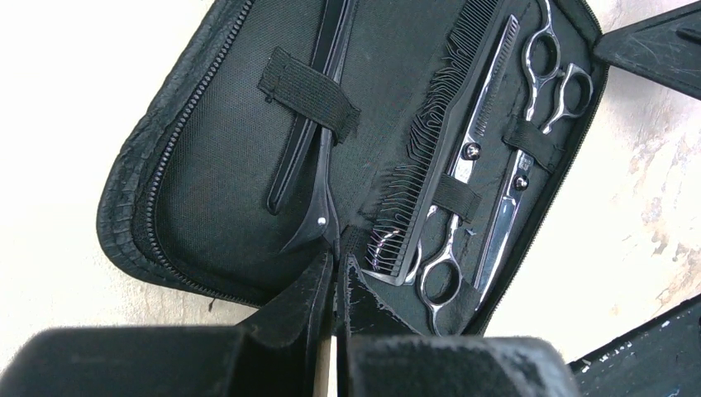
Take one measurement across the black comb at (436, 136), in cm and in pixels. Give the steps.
Real span ≈ 2.3 cm
Edges: (410, 127), (454, 143)
Span in the image = √((454 - 410)² + (143 - 127)²) = 47 px
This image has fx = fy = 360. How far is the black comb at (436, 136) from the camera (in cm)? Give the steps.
Depth = focal length · real span / span in the image = 360 · 2.3 / 47 = 17.6 cm
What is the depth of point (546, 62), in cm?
18.9
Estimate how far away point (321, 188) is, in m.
0.146
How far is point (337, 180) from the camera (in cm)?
15.2
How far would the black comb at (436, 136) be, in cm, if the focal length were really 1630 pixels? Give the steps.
Depth = focal length · real span / span in the image = 1630 · 2.3 / 47 = 79.8 cm
